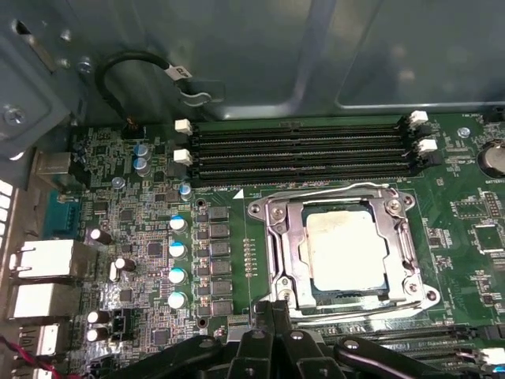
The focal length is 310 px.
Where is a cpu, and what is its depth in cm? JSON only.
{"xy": [349, 247], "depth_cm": 17.4}
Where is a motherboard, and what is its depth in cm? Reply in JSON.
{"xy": [151, 238], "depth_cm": 18.0}
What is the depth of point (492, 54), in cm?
17.1
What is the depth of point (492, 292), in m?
0.18
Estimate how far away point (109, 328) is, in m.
0.15
